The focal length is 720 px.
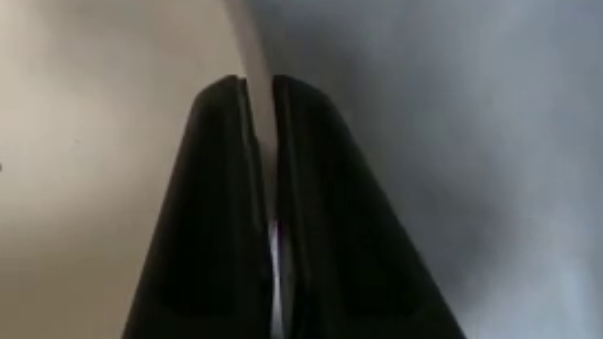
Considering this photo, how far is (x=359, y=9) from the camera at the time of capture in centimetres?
66.8

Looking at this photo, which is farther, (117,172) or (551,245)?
(551,245)

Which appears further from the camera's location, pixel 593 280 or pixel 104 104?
pixel 593 280

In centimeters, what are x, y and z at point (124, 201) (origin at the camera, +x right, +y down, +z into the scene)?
(-4.0, 0.7, 16.1)

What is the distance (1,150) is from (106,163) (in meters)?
0.03

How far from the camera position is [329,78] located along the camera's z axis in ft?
2.23

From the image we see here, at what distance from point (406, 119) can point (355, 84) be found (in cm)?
5.6

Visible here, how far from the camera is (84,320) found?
0.15 meters

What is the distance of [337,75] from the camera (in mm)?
679

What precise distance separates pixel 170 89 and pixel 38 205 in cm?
4.6

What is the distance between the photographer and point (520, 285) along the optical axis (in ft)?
2.29

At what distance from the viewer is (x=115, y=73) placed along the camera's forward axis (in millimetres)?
159

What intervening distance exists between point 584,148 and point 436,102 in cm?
13.3

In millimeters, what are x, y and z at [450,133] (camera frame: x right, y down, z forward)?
(133, -35, 681)

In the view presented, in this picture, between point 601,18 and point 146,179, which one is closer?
point 146,179

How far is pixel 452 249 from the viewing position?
69.6 cm

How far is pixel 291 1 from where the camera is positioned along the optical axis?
0.67 meters

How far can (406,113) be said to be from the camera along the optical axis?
681mm

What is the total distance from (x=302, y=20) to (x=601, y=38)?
0.26 m

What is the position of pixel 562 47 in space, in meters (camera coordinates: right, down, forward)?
(0.227, -0.109, 0.662)

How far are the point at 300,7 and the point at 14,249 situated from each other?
0.54 metres
